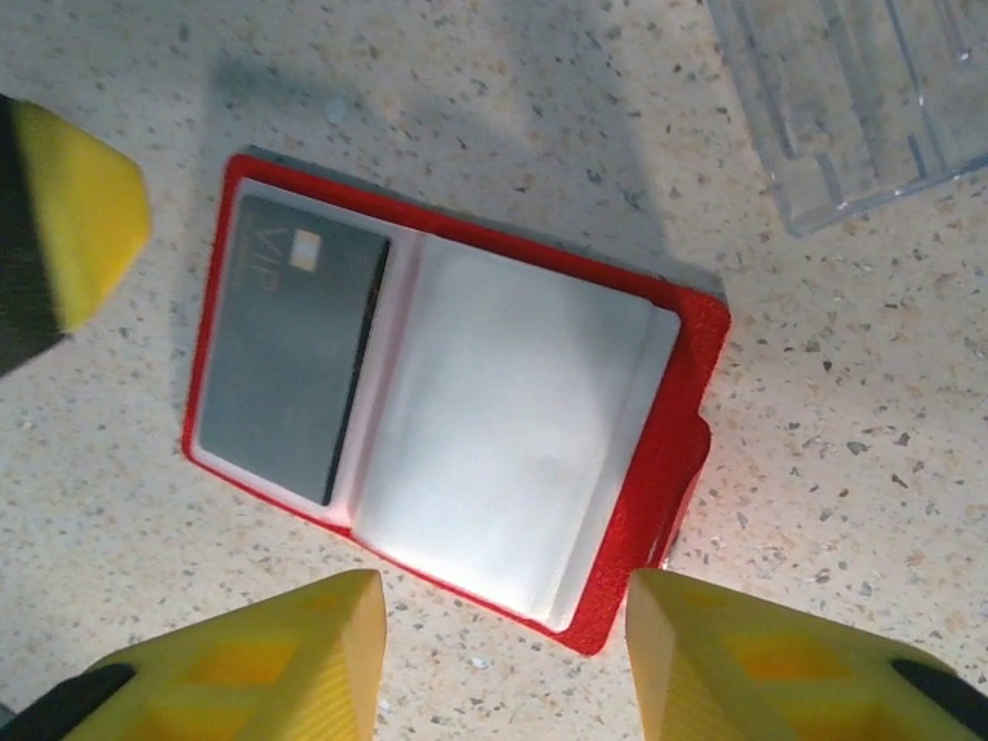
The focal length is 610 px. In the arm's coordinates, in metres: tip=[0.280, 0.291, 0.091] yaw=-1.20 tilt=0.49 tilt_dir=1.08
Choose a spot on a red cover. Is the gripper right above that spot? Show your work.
Red cover: at (680, 417)
Spot straight below the gripper: (595, 479)
Error right in the image ≈ 0.022 m
Error up in the image ≈ 0.018 m
Image right, in the arm's axes = (cos(yaw), sin(yaw)) = (cos(-1.20), sin(-1.20)) = (0.362, -0.932)
Image up, in the arm's axes = (-sin(yaw), cos(yaw)) = (0.932, 0.362)
Move = error right * image right + error up * image up = 0.022 * (0.362, -0.932) + 0.018 * (0.932, 0.362) = (0.025, -0.014) m
Goal = tip + move = (0.280, 0.291) + (0.025, -0.014) = (0.305, 0.277) m
Distance to move = sqrt(0.025^2 + (-0.014)^2) = 0.029 m
Lined up (within 0.02 m)? 0.029 >= 0.02, so no
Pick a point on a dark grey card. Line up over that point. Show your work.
Dark grey card: at (294, 348)
Spot straight below the gripper: (595, 479)
Error right in the image ≈ -0.091 m
Error up in the image ≈ 0.036 m
Image right, in the arm's axes = (cos(yaw), sin(yaw)) = (cos(-1.20), sin(-1.20)) = (0.362, -0.932)
Image up, in the arm's axes = (-sin(yaw), cos(yaw)) = (0.932, 0.362)
Move = error right * image right + error up * image up = -0.091 * (0.362, -0.932) + 0.036 * (0.932, 0.362) = (0.001, 0.098) m
Goal = tip + move = (0.280, 0.291) + (0.001, 0.098) = (0.281, 0.389) m
Distance to move = sqrt(0.001^2 + 0.098^2) = 0.098 m
Lined up before the move (within 0.02 m)? 0.098 >= 0.02, so no
